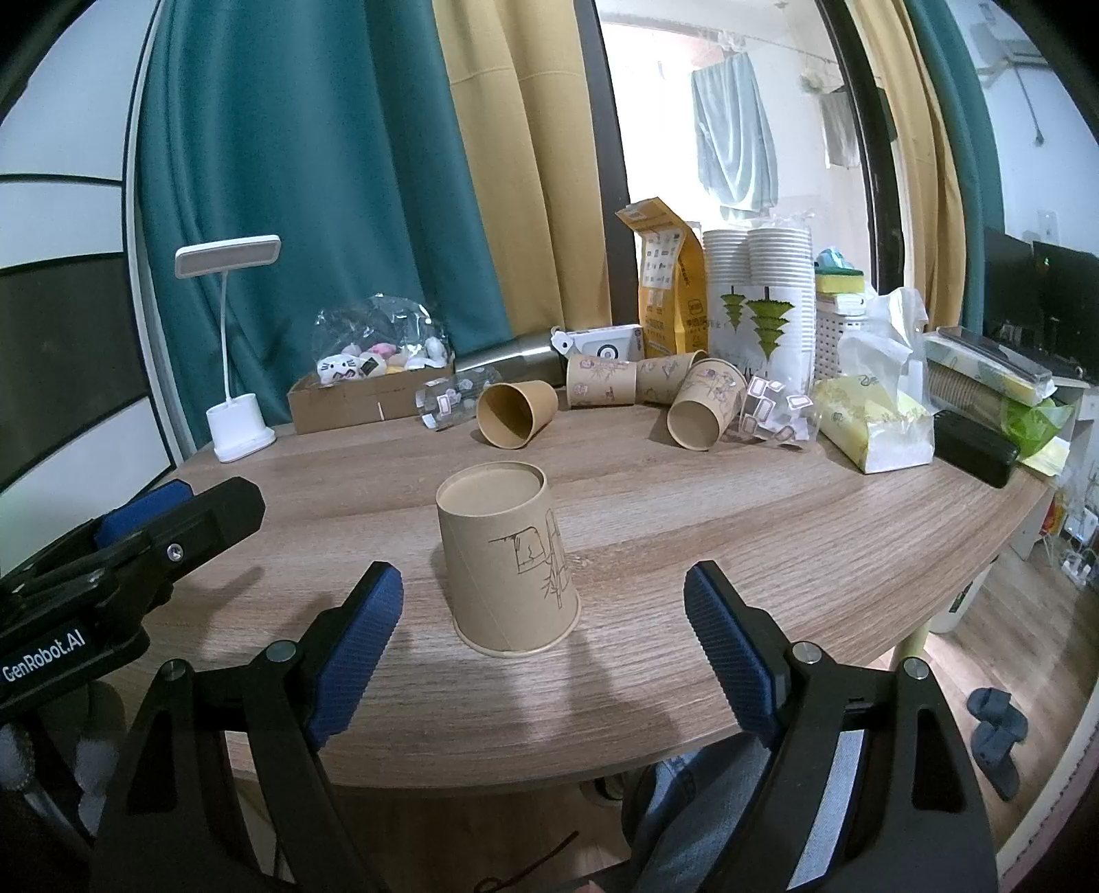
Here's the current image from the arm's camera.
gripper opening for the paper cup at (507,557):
5.8 centimetres
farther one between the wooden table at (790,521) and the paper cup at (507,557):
the wooden table
